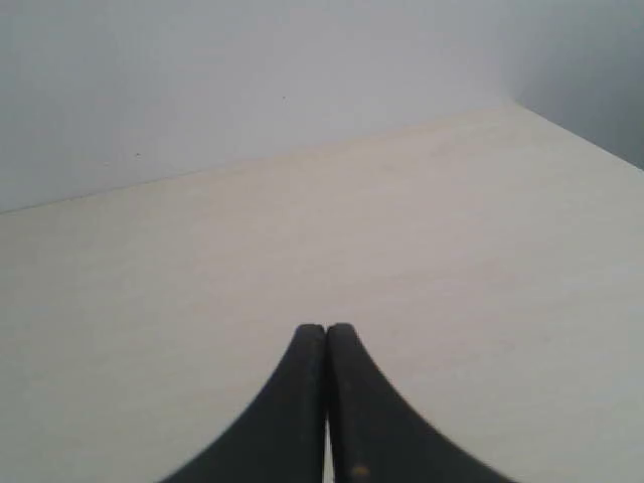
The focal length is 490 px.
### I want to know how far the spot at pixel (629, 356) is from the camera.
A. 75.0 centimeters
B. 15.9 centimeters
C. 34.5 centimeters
C. 34.5 centimeters

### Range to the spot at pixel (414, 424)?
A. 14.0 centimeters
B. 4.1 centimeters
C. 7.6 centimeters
C. 7.6 centimeters

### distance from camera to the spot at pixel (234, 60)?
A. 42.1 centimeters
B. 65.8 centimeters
B. 65.8 centimeters

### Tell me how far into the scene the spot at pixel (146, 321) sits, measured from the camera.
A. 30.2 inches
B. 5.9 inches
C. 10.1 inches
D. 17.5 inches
D. 17.5 inches

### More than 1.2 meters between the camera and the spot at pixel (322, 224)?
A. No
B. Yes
A. No

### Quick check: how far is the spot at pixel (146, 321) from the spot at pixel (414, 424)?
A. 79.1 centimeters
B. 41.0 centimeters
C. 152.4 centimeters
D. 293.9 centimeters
B. 41.0 centimeters

